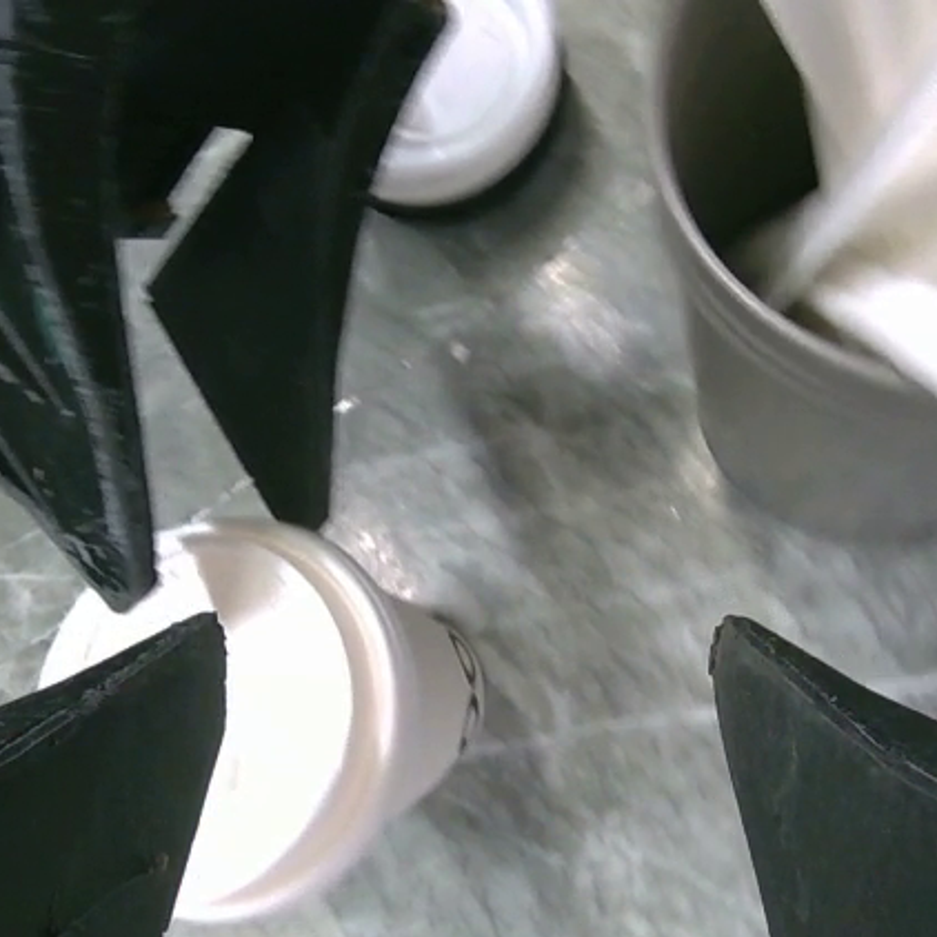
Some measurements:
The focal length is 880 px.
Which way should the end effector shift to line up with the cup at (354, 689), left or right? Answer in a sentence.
Compared with the jaws, the cup at (354, 689) is off to the left.
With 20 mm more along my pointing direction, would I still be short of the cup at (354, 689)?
No.
